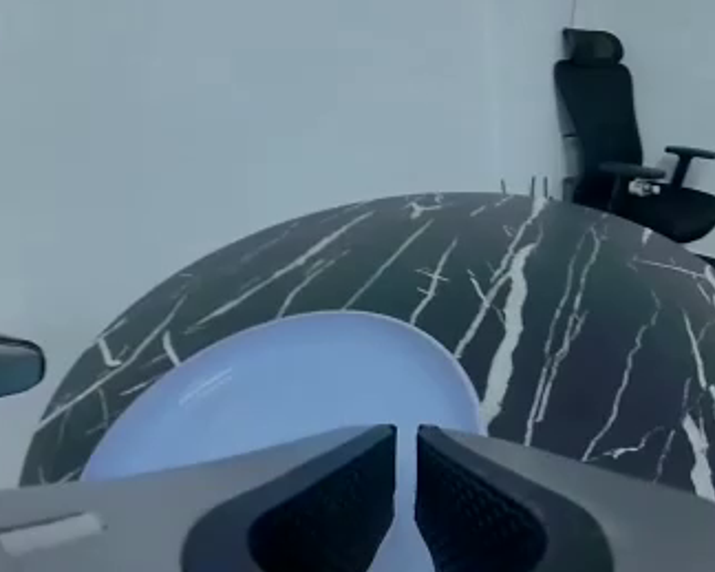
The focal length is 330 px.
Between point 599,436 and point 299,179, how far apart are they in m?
0.658

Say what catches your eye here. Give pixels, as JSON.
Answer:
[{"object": "plate", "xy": [279, 387]}]

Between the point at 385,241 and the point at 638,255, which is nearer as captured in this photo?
the point at 638,255

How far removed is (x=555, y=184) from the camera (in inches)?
47.64

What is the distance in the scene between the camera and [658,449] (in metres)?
0.136

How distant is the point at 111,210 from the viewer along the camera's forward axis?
0.484 meters

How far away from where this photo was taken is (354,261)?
448mm

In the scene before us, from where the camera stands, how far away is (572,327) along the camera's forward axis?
241 millimetres

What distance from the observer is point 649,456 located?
0.445ft

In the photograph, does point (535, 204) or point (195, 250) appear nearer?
point (535, 204)

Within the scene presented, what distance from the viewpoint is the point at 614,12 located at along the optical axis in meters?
0.896

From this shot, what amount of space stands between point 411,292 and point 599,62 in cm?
146.3

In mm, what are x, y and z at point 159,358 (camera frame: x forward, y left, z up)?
(350, 222, -82)

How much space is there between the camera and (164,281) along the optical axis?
1.769ft

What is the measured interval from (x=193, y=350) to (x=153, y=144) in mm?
368

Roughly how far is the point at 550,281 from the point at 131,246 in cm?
62.6

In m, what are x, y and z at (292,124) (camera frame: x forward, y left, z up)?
(0.624, 0.138, 0.321)

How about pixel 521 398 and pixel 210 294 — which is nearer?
pixel 521 398
